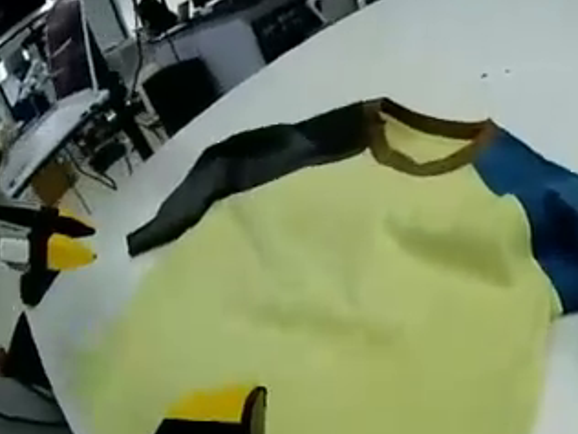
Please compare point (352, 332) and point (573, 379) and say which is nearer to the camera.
point (573, 379)

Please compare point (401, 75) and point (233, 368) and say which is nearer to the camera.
point (233, 368)

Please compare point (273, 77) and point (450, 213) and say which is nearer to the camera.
point (450, 213)

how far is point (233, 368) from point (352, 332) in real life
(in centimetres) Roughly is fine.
around 9 cm

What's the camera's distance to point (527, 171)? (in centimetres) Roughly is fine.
around 27 cm

